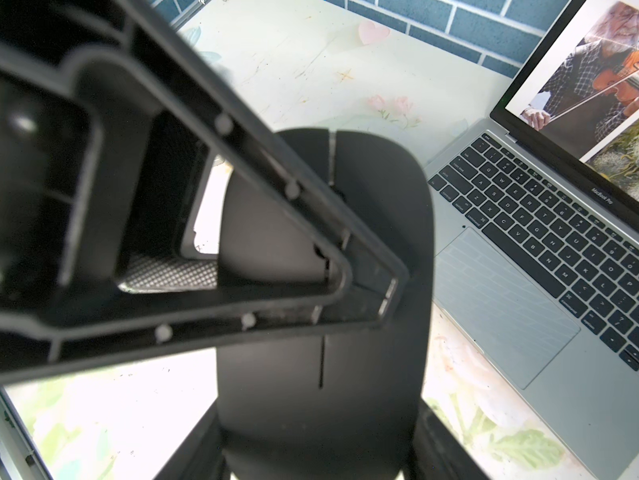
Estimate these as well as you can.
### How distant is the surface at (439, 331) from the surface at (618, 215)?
24.1 centimeters

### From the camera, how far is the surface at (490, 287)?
29.6 centimeters

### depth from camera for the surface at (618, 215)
31.6 centimeters

